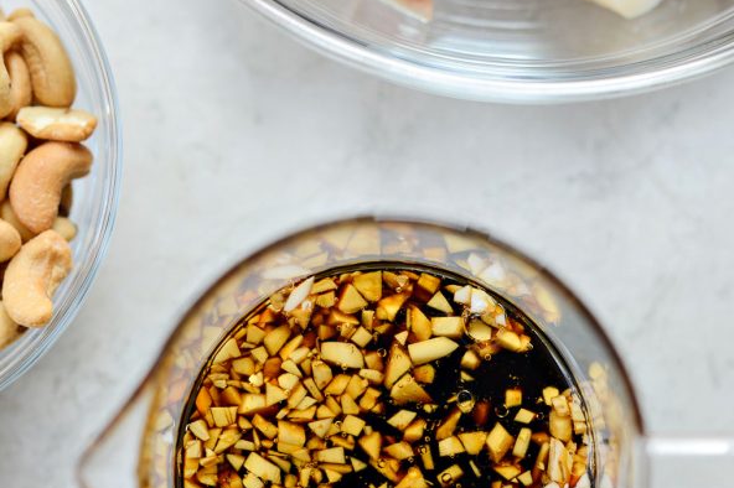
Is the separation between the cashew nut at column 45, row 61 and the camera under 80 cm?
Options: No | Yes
Yes
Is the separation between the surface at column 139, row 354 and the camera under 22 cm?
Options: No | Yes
No
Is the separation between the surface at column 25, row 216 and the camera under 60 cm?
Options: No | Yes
Yes
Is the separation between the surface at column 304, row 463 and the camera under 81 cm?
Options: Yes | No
Yes
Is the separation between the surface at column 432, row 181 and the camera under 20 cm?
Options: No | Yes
No
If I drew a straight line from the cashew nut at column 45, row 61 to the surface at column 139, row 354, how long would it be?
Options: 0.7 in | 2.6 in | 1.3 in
2.6 in
